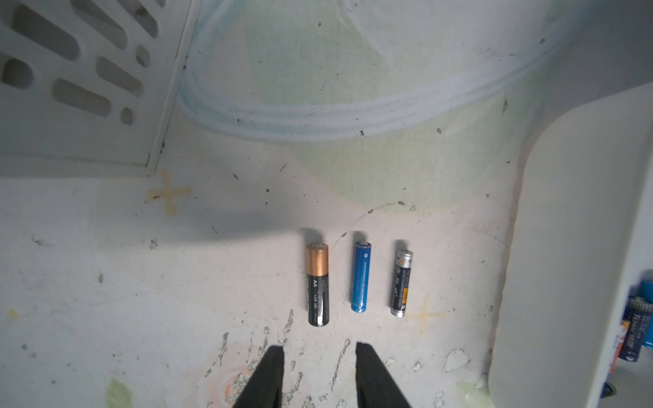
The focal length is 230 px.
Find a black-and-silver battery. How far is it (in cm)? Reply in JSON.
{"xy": [404, 255], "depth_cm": 14.9}
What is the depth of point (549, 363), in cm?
12.6
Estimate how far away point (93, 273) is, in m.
0.14
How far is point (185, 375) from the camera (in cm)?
15.3
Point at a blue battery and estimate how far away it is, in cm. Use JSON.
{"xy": [364, 247], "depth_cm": 14.4}
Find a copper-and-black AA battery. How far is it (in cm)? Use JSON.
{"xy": [316, 250], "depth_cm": 13.8}
